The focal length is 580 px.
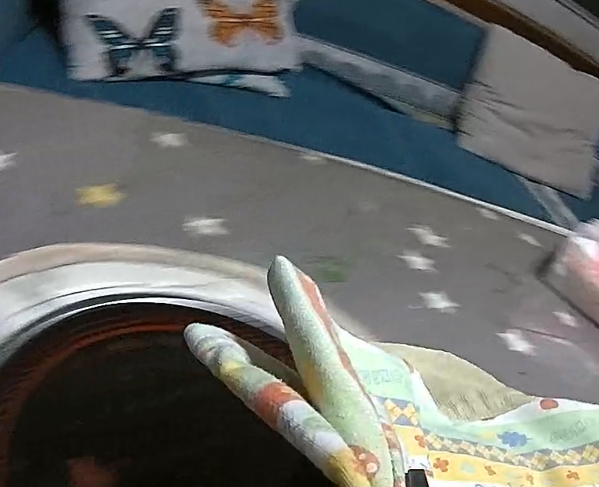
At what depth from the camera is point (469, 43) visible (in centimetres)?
181.9

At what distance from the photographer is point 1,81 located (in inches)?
41.61

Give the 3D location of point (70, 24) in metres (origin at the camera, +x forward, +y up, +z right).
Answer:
(1.206, 0.521, -0.539)

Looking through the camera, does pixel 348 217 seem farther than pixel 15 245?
Yes

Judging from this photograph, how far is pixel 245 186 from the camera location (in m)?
0.445

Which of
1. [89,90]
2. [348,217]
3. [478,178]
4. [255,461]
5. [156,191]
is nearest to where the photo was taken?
[255,461]

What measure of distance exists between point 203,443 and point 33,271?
0.137 m

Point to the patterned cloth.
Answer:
[545,457]

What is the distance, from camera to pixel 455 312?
0.418 metres

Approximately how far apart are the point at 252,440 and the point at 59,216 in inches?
7.28

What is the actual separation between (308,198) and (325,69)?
1.382 m

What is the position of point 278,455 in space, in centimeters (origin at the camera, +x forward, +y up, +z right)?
(26.6, -10.1, -1.2)

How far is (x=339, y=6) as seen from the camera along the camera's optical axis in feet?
5.562

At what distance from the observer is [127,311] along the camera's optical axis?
11.99 inches

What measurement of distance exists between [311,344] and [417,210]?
1.269 feet

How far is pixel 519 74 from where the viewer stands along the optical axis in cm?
181.1

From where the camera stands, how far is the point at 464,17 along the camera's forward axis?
180.5 centimetres

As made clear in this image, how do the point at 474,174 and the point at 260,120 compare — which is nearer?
the point at 260,120
